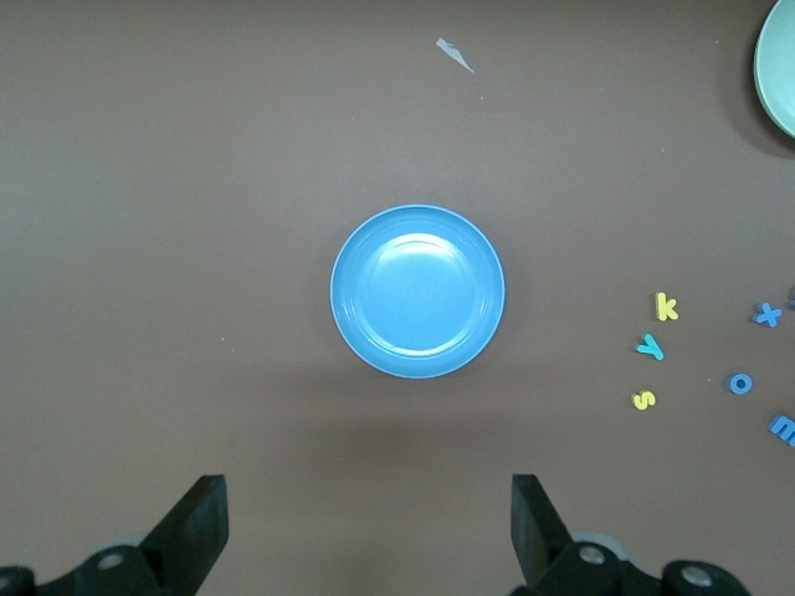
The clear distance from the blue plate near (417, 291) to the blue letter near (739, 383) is 286 mm.
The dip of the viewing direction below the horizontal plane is 85°.
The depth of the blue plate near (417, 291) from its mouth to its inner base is 19 mm.
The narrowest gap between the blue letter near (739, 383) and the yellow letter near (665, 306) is 95 mm.
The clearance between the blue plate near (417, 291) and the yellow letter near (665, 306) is 184 mm.
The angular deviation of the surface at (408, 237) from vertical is 82°.
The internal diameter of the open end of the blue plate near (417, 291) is 185 mm.
